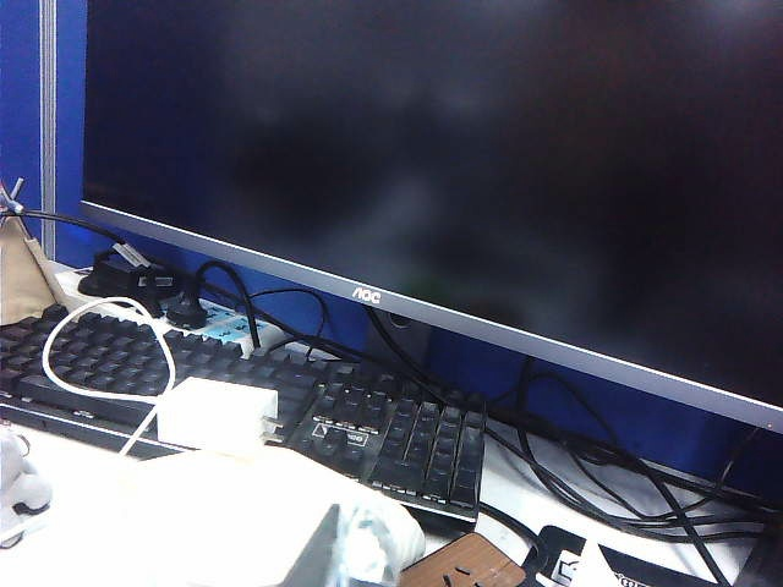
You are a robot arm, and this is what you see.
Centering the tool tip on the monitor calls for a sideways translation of 10.0 centimeters to the right.
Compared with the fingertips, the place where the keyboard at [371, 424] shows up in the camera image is higher.
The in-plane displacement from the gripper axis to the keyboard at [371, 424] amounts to 1.8 centimeters to the left and 23.8 centimeters down.
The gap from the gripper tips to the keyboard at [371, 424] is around 35.2 centimeters.
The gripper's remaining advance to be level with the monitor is 29.4 centimeters.
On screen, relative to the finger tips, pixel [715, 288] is higher.
